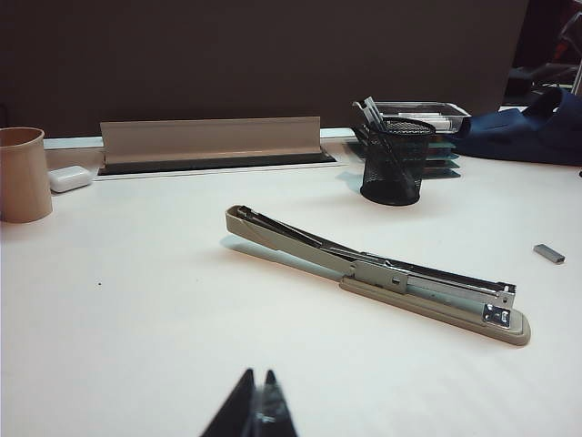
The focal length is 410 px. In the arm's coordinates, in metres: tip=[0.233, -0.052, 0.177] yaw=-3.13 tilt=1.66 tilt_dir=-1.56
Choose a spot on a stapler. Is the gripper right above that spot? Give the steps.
Stapler: pixel (381, 273)
Going straight down, the gripper lands: below the image
Gap right in the image: about 0.082 m
Gap up in the image: about 0.250 m
Image right, in the arm's axes = (cos(yaw), sin(yaw)) = (cos(-3.13), sin(-3.13)) = (-1.000, -0.012)
Image up, in the arm's axes = (-sin(yaw), cos(yaw)) = (0.012, -1.000)
Move = gap right * image right + gap up * image up = 0.082 * (-1.000, -0.012) + 0.250 * (0.012, -1.000) = (-0.079, -0.251) m
New position = tip + move = (0.233, -0.052) + (-0.079, -0.251) = (0.154, -0.303) m
Distance to move = sqrt((-0.079)^2 + (-0.251)^2) = 0.263 m
Lined up (within 0.02 m)? 0.263 >= 0.02, so no
